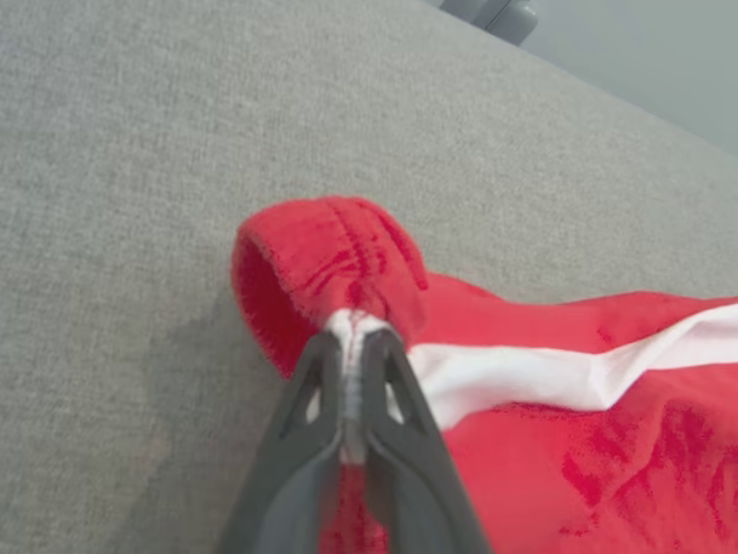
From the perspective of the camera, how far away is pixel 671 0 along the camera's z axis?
67.9 cm

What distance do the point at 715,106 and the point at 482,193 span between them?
704 mm

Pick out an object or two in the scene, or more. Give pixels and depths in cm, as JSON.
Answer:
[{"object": "garment", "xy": [648, 480], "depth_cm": 17.4}]

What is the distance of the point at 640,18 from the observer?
2.295ft

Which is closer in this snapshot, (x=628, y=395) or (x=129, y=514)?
(x=129, y=514)

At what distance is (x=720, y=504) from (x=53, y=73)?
246 millimetres

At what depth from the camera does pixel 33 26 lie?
0.629ft

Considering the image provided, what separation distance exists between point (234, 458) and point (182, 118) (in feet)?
0.38

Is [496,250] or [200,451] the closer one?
[200,451]

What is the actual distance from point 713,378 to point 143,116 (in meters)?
0.20

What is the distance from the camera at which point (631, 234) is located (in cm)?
31.4

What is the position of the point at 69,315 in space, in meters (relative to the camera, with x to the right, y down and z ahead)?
(-0.081, 0.010, 0.155)

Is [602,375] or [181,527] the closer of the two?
[181,527]

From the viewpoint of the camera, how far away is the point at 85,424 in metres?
0.14

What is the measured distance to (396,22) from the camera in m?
0.31

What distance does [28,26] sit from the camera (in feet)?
0.63

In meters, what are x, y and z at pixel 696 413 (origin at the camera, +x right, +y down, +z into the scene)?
(0.099, 0.041, 0.181)

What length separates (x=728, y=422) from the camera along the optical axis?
180mm
